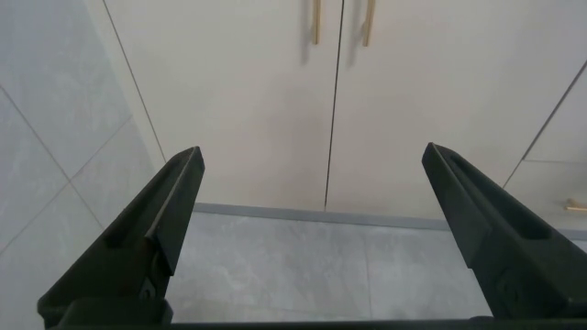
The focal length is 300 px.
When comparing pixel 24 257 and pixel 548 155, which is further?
pixel 548 155

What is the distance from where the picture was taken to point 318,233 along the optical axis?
2.822ft

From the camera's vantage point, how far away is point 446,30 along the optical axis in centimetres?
46.3

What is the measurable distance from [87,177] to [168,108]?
198mm

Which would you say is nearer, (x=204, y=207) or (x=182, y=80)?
(x=182, y=80)

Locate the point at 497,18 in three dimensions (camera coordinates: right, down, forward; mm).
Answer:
(314, -229, 444)

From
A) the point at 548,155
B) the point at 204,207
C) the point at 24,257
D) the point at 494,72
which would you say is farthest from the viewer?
the point at 204,207

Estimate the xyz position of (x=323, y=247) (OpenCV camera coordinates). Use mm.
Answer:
(89, 220, 825)

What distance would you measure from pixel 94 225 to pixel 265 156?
0.362m

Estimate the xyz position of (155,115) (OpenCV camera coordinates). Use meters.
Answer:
(-0.288, -0.112, 0.628)

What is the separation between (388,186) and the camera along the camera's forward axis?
704mm

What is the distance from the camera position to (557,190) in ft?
2.146

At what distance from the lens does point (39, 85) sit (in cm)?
43.2

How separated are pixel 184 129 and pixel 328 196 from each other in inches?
14.80

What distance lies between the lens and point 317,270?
0.777 m

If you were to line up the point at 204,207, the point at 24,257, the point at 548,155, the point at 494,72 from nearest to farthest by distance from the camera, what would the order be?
1. the point at 24,257
2. the point at 494,72
3. the point at 548,155
4. the point at 204,207

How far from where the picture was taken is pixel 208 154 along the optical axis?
2.274ft

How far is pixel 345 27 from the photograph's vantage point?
1.564 ft

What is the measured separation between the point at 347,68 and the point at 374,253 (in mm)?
517

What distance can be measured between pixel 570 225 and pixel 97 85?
1110mm

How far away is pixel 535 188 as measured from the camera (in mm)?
656

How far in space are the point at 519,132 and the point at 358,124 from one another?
12.32 inches

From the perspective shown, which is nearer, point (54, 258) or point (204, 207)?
point (54, 258)
